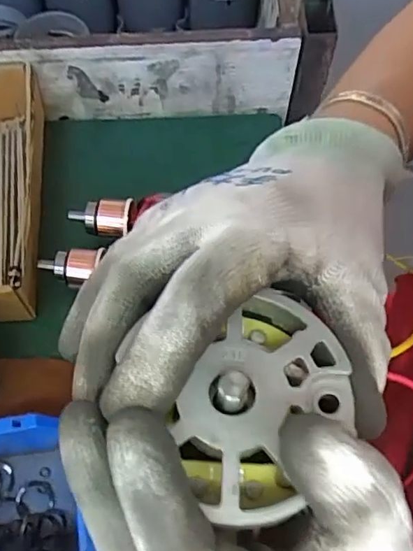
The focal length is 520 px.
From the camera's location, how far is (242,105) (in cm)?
58.6

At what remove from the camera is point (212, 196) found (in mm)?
192

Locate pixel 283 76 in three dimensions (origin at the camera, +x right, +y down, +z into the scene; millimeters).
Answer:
(73, -186, 558)

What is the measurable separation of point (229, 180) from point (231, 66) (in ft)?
1.265

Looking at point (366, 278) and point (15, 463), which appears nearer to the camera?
point (366, 278)

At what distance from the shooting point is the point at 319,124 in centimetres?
23.7

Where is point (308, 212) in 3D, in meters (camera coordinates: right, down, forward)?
(0.034, -0.019, 0.186)

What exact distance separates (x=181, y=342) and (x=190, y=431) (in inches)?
1.14

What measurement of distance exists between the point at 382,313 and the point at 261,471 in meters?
0.075

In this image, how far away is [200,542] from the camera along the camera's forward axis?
0.129 metres

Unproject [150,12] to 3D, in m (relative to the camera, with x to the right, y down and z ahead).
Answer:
(-0.068, -0.299, 0.675)

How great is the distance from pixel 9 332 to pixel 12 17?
395mm

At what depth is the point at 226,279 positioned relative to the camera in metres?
0.163

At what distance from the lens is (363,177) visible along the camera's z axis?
217 mm

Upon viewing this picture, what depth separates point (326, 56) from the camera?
545mm

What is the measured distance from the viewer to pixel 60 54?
20.54 inches

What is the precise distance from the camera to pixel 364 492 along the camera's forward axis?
5.32 inches

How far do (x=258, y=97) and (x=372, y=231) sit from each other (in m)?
0.406

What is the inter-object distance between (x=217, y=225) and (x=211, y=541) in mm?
100
